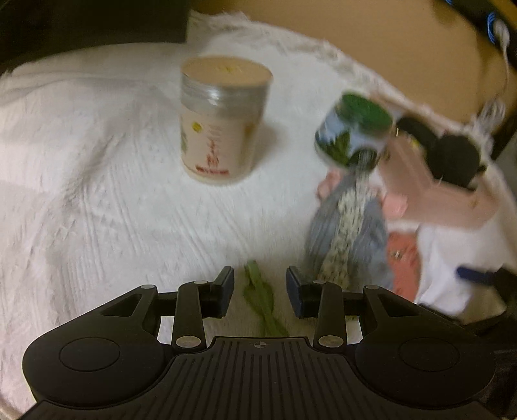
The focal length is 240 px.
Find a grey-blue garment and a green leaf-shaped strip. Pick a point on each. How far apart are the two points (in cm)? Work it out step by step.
Grey-blue garment: at (349, 233), depth: about 17.9 cm
Green leaf-shaped strip: at (258, 294), depth: about 17.2 cm
Offset across the image: about 8.4 cm
Depth offset = 17.9 - 17.2 = 0.7 cm
Total distance = sqrt(offset across the image^2 + depth offset^2) = sqrt(8.4^2 + 0.7^2) = 8.4 cm
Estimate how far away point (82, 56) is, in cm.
26.2
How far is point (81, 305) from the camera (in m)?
0.132
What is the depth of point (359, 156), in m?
0.244
